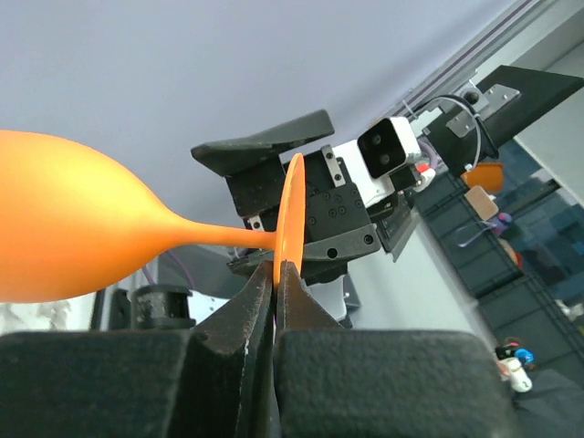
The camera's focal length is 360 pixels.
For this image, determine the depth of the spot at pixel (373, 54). 59.8 centimetres
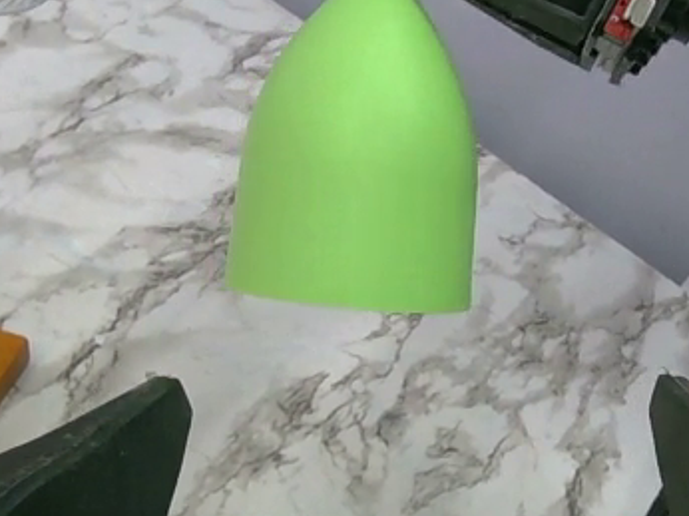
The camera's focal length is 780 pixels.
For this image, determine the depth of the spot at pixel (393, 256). 23.4 centimetres
